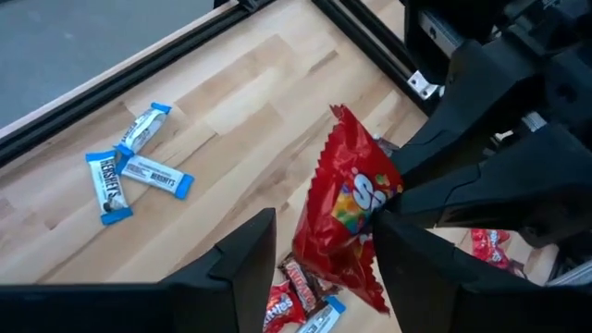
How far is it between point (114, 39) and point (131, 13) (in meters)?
0.164

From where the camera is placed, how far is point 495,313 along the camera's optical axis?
1.96 inches

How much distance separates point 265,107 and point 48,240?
331 mm

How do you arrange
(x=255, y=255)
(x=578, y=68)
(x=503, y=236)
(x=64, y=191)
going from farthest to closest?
(x=503, y=236) → (x=64, y=191) → (x=578, y=68) → (x=255, y=255)

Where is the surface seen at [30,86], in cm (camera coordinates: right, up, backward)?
(-104.5, 32.4, -115.4)

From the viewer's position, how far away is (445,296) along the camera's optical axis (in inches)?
2.50

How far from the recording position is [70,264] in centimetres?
34.7

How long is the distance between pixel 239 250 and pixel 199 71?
17.77 inches

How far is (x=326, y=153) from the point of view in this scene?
99 mm

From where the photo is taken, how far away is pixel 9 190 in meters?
0.350

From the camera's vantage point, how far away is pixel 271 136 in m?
0.469

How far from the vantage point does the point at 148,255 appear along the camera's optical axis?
0.373 metres

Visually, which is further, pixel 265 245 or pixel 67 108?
pixel 67 108

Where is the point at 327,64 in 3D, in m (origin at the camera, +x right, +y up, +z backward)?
(0.053, 0.191, -0.543)

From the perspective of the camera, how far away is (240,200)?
42.7cm

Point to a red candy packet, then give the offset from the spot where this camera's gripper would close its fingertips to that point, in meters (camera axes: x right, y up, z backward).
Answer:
(344, 217), offset (0.004, 0.004, 0.018)

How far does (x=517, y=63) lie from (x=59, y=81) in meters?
1.532

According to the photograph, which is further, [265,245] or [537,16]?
[537,16]
